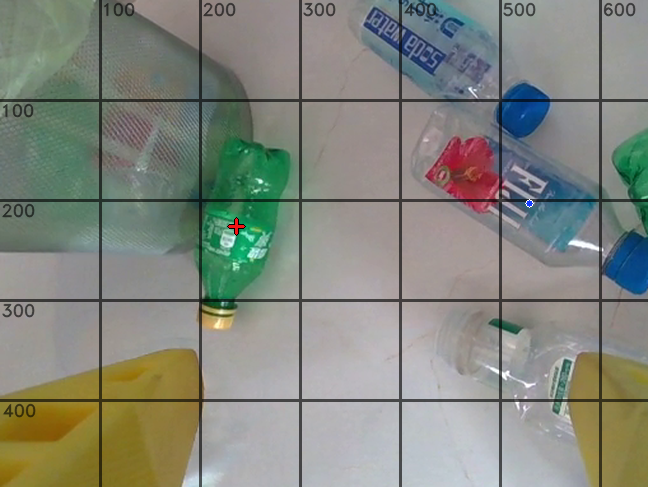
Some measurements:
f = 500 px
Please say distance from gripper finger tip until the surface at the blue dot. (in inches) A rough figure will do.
approximately 8 in
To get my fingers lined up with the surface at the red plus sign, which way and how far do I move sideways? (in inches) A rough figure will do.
left: 5 in
